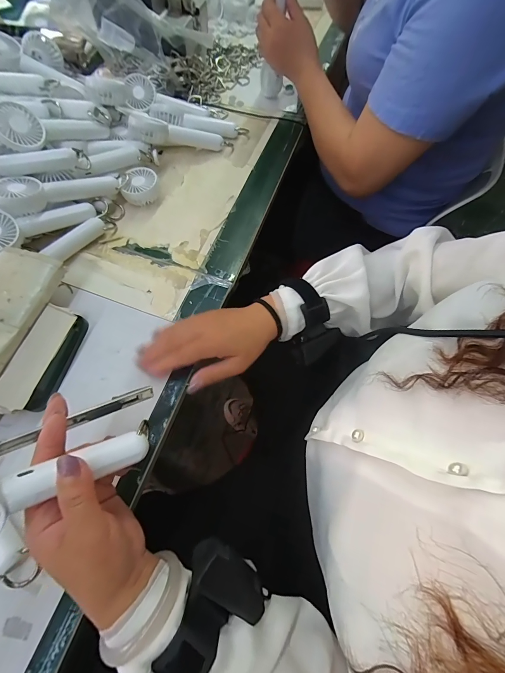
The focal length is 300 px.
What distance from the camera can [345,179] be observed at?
468 millimetres

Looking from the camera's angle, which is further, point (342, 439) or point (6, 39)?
point (6, 39)

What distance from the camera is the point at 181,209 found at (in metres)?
0.45

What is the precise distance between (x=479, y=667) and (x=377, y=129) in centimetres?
49.2

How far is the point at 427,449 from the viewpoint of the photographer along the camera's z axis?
8.33 inches

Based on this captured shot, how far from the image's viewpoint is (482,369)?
20.3 cm

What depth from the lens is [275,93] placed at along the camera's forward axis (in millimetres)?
555

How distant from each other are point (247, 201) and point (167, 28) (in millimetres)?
344

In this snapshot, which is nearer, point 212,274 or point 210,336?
point 210,336

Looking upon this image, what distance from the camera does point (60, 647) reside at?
27.7cm

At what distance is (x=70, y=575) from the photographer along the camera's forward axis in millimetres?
218

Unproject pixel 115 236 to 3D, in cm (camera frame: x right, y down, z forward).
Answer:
(-20.1, -14.8, 42.6)

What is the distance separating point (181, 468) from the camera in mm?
960

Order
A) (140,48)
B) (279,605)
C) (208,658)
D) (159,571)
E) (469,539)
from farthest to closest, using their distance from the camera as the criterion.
1. (140,48)
2. (279,605)
3. (159,571)
4. (208,658)
5. (469,539)

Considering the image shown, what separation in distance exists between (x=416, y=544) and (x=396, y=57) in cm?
49.7

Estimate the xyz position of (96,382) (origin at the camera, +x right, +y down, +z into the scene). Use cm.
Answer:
(-18.3, 5.1, 35.4)

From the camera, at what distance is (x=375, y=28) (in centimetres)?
36.9

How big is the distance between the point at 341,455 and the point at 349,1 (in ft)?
2.49

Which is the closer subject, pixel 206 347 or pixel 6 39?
pixel 206 347

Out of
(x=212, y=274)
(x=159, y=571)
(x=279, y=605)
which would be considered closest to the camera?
(x=159, y=571)

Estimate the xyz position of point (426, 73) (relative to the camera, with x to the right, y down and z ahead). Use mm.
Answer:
(201, -305, 330)

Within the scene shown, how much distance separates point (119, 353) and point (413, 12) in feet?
1.71

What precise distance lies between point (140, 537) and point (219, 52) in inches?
33.16
